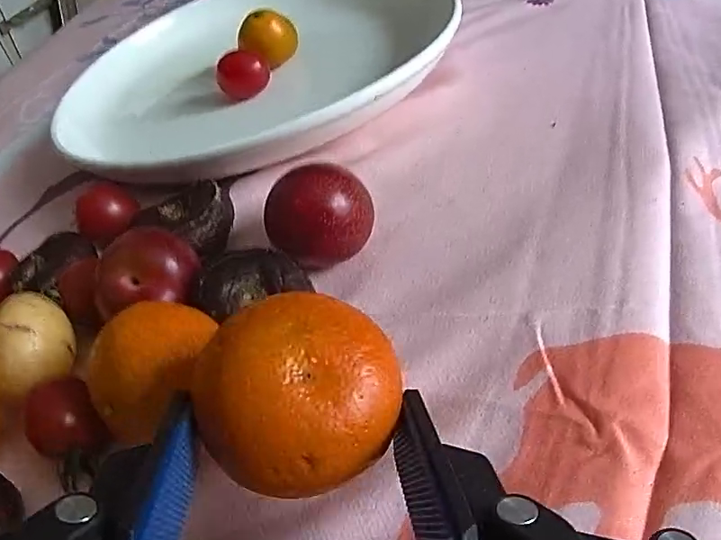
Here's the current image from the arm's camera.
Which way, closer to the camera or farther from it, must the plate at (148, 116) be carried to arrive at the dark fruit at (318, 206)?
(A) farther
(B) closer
(B) closer
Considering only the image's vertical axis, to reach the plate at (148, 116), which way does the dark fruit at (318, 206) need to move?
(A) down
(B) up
(B) up
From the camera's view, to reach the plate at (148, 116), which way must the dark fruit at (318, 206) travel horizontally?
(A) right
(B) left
(B) left
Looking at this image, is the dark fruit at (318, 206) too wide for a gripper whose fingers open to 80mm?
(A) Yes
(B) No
(B) No
